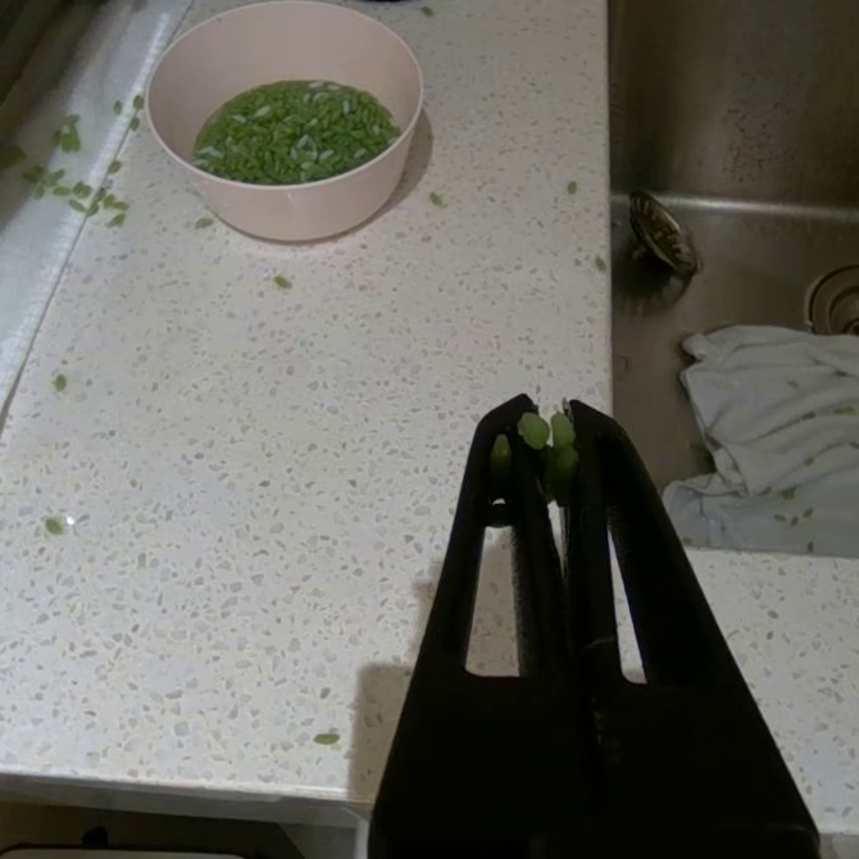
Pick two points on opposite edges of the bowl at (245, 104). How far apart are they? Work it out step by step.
Actual span ~ 12.2 cm
Edge pixels: (153, 75), (406, 155)
Apparent span = sqrt((406 - 153)**2 + (155 - 75)**2) = 265 px
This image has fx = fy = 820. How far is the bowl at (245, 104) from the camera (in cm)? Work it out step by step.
Distance from the camera = focal length * actual span / apparent span = 820 * 12.2 / 265 = 37.8 cm
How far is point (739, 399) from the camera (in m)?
0.600
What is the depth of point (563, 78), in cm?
42.4
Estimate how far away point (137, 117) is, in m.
0.425
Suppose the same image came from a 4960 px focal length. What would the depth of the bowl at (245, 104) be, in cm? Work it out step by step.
Distance from the camera = focal length * actual span / apparent span = 4960 * 12.2 / 265 = 228.3 cm
